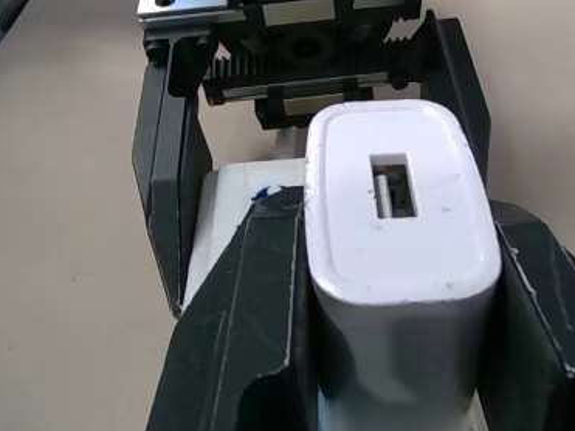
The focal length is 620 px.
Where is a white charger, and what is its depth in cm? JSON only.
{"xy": [399, 225], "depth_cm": 7.3}
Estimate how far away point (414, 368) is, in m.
0.072
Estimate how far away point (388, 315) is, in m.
0.066
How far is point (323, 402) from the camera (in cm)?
7.9
